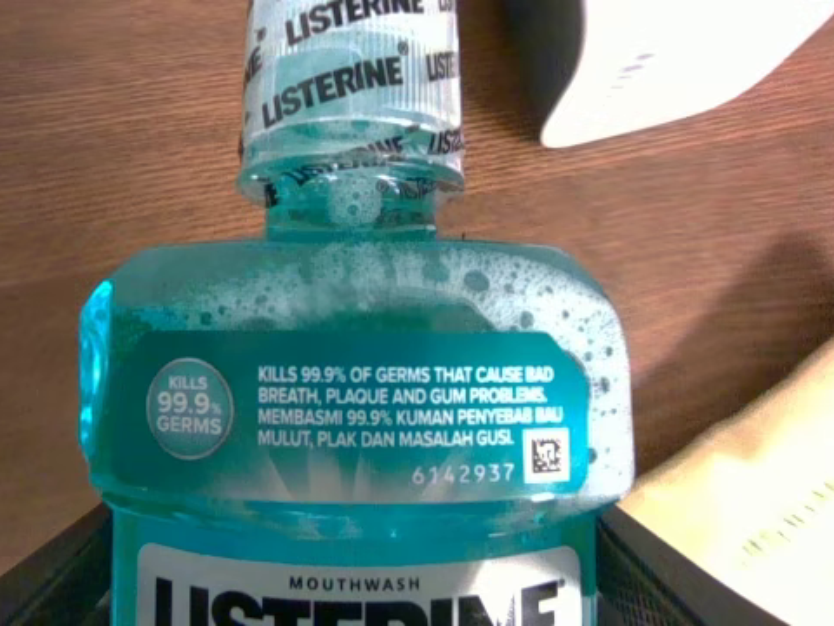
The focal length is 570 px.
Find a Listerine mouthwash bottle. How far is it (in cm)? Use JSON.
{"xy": [355, 425], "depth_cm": 6.2}
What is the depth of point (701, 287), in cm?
21.0
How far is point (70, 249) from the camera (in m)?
0.189
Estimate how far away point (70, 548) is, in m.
0.071
